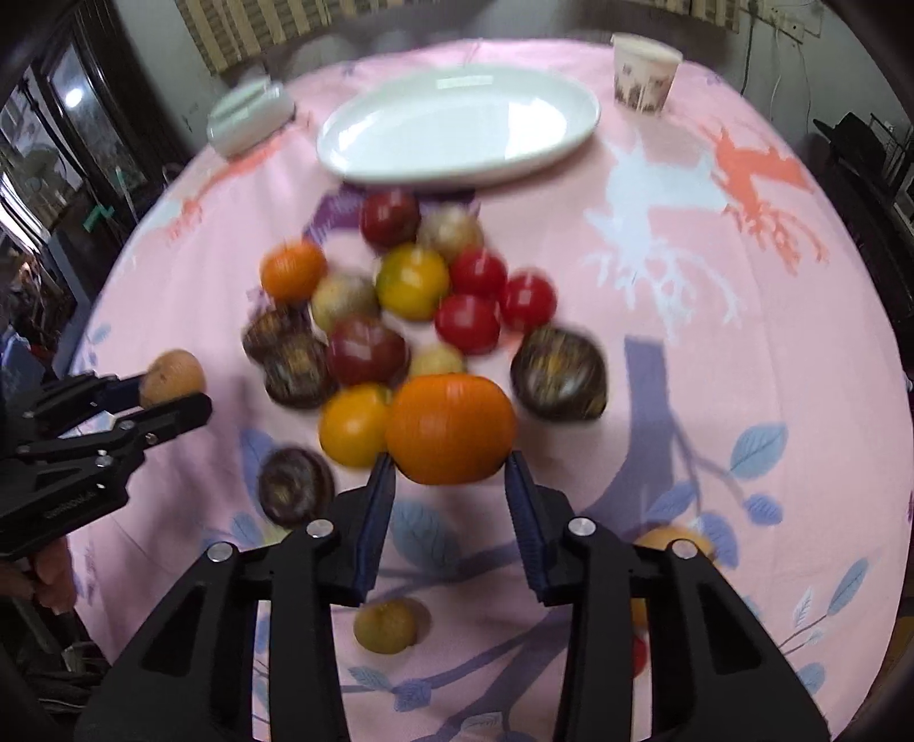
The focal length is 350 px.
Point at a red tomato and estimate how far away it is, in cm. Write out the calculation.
Location: (468, 323)
Edges: (435, 317), (500, 332)
Apparent size = sqrt((500 - 435)^2 + (332 - 317)^2) = 67 px
True size: about 3.2 cm
Depth = focal length * true size / apparent size = 350 * 3.2 / 67 = 16.7 cm
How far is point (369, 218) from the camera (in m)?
0.20
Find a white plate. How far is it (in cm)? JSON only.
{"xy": [474, 124], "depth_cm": 27.0}
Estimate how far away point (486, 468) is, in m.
0.11
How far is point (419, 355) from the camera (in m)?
0.16
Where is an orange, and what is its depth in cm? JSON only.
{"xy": [452, 426], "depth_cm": 10.7}
